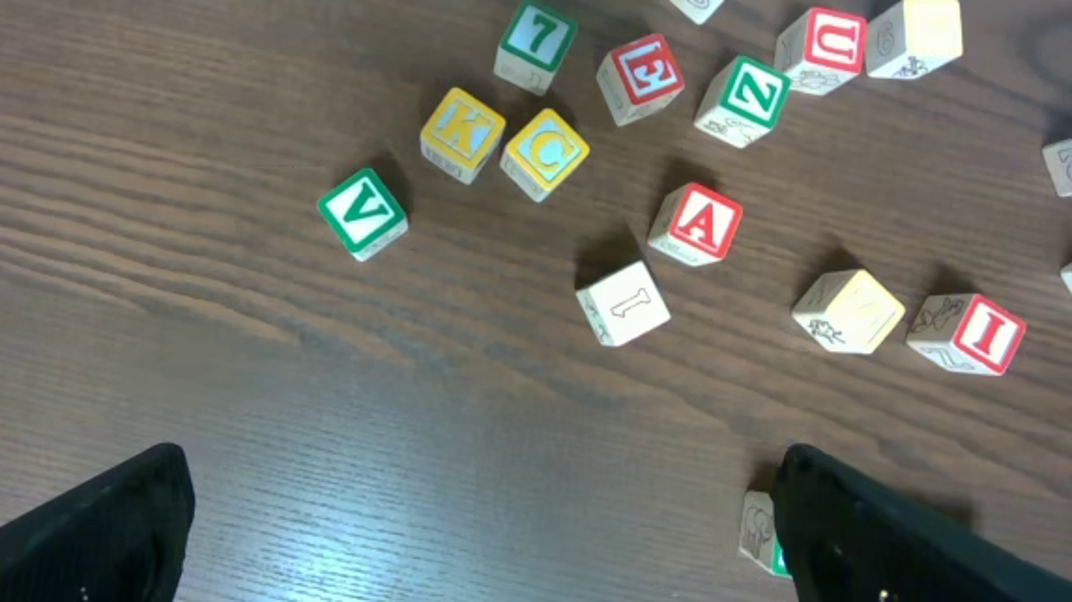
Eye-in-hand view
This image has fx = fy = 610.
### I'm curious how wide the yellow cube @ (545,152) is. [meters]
The yellow cube @ (545,152) measures 0.04 m across.

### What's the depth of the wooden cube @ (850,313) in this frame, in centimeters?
In this image, the depth of the wooden cube @ (850,313) is roughly 28 cm.

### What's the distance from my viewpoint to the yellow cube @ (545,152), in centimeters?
Along the camera's viewing axis, the yellow cube @ (545,152) is 28 cm out.

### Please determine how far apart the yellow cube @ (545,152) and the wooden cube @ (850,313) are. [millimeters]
A string stretched from the yellow cube @ (545,152) to the wooden cube @ (850,313) would measure 163 mm.

